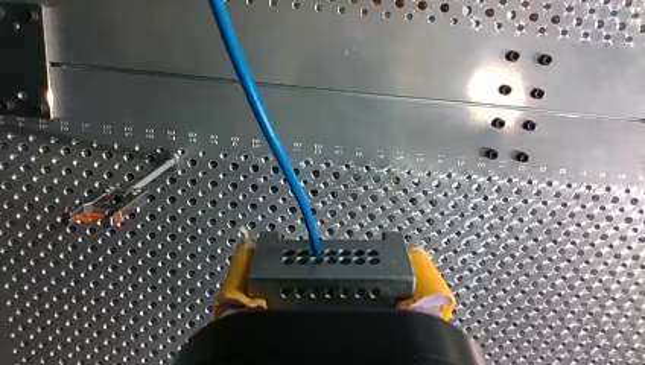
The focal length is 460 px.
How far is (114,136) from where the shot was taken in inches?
17.11

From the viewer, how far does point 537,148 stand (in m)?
0.44

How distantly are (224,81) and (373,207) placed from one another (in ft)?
0.61

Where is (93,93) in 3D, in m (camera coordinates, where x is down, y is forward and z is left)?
(-0.094, 0.423, 0.212)

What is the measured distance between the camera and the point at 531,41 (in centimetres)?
41.2

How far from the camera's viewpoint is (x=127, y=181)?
17.67 inches

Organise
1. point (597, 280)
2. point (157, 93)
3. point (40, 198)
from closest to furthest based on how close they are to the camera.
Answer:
1. point (157, 93)
2. point (40, 198)
3. point (597, 280)

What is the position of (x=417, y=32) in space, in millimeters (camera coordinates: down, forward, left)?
(-145, 409, -83)

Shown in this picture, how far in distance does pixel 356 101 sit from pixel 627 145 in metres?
0.26

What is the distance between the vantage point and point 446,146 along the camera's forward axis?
0.44 m

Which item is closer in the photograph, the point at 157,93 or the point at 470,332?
the point at 157,93

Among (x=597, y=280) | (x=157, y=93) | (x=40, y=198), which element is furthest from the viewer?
(x=597, y=280)

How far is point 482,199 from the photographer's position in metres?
0.46

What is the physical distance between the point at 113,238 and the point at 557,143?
0.45 meters

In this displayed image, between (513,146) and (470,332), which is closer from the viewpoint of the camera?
(513,146)

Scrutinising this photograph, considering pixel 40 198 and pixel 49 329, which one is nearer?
pixel 40 198

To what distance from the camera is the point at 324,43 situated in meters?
0.41

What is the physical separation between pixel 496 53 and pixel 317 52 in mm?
162

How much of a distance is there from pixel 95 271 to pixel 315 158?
10.17 inches

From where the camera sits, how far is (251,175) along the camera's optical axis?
44.7 cm

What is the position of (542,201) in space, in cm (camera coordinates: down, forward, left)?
(0.6, 46.1, -21.8)

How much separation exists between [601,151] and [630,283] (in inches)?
6.08

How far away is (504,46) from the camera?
413 mm
